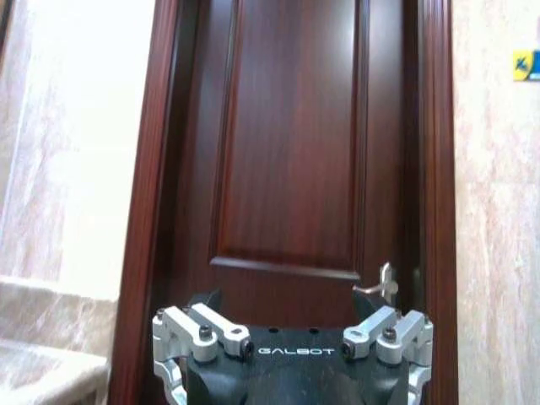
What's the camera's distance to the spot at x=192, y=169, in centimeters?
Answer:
~83.1 centimeters
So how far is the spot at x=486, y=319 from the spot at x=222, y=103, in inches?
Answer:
~32.0 inches
